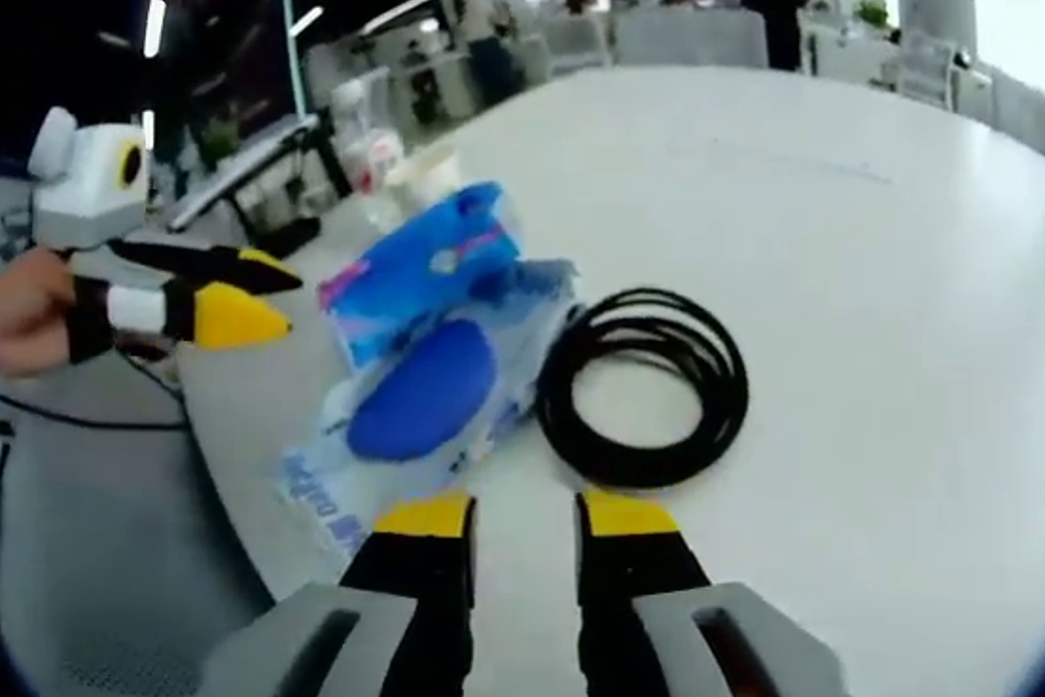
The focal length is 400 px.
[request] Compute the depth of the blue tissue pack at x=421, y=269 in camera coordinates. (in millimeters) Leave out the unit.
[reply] 243
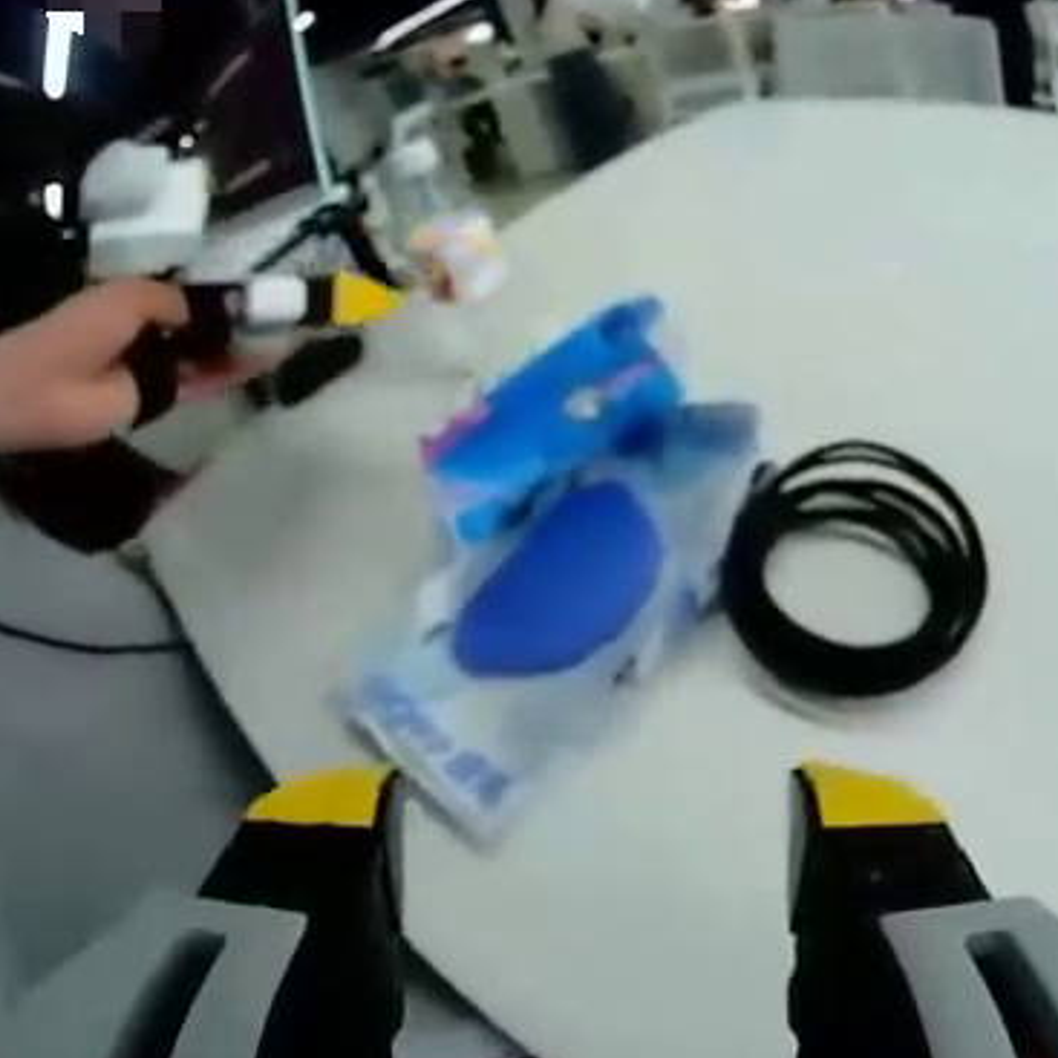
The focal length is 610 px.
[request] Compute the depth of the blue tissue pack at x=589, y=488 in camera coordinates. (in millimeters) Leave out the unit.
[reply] 295
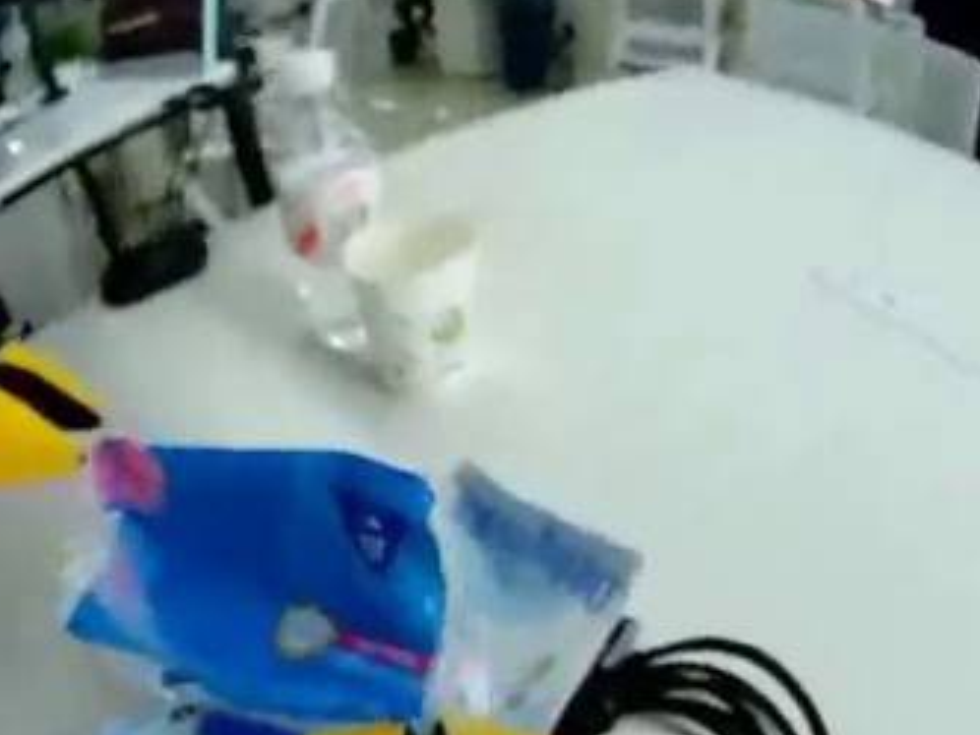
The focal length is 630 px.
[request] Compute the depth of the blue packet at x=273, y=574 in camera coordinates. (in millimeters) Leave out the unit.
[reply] 140
